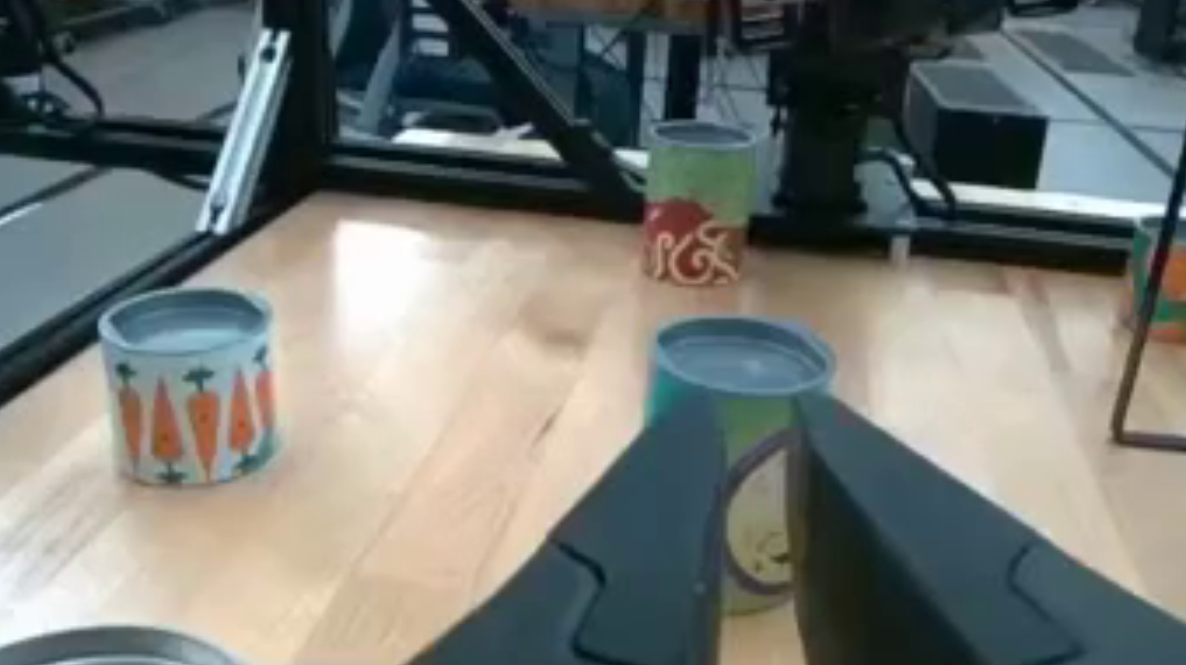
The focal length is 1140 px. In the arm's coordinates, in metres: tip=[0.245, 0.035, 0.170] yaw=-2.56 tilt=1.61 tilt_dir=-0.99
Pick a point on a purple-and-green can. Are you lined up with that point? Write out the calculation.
Purple-and-green can: pixel (753, 362)
Going straight down, the gripper lands: below the picture
Gap right in the picture: about 0.029 m
Gap up in the picture: about 0.260 m
Picture right, in the arm's axes = (cos(yaw), sin(yaw)) = (cos(-2.56), sin(-2.56)) = (-0.836, -0.549)
Picture up, in the arm's axes = (-sin(yaw), cos(yaw)) = (0.549, -0.836)
Move = gap right * picture right + gap up * picture up = 0.029 * (-0.836, -0.549) + 0.260 * (0.549, -0.836) = (0.118, -0.233) m
Target = tip + move = (0.245, 0.035) + (0.118, -0.233) = (0.363, -0.198) m
Length of the move = sqrt(0.118^2 + (-0.233)^2) = 0.261 m
Lined up (within 0.02 m)? 0.261 >= 0.02, so no
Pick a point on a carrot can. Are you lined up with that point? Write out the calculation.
Carrot can: pixel (180, 337)
Going straight down, the gripper lands: below the picture
Gap right in the picture: about -0.188 m
Gap up in the picture: about 0.311 m
Picture right, in the arm's axes = (cos(yaw), sin(yaw)) = (cos(-2.56), sin(-2.56)) = (-0.836, -0.549)
Picture up, in the arm's axes = (-sin(yaw), cos(yaw)) = (0.549, -0.836)
Move = gap right * picture right + gap up * picture up = -0.188 * (-0.836, -0.549) + 0.311 * (0.549, -0.836) = (0.328, -0.157) m
Target = tip + move = (0.245, 0.035) + (0.328, -0.157) = (0.573, -0.122) m
Length of the move = sqrt(0.328^2 + (-0.157)^2) = 0.364 m
Lined up (within 0.02 m)? 0.364 >= 0.02, so no
